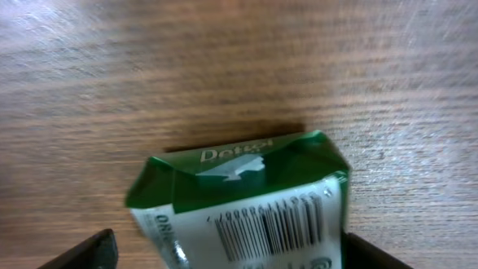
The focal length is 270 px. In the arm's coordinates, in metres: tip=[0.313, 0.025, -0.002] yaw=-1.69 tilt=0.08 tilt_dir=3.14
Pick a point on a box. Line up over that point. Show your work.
Box: at (237, 205)
Where the gripper would land: (231, 221)
Gap right in the image ≈ 0.001 m
Gap up in the image ≈ 0.034 m
Image right, in the arm's axes = (cos(yaw), sin(yaw)) = (cos(-1.69), sin(-1.69)) = (-0.119, -0.993)
Image up, in the arm's axes = (-sin(yaw), cos(yaw)) = (0.993, -0.119)
Move = gap right * image right + gap up * image up = 0.001 * (-0.119, -0.993) + 0.034 * (0.993, -0.119) = (0.034, -0.005) m
New position = tip + move = (0.313, 0.025) + (0.034, -0.005) = (0.347, 0.020) m
Length of the move = sqrt(0.034^2 + (-0.005)^2) = 0.034 m
Lined up before moving (within 0.02 m)? 0.034 >= 0.02, so no
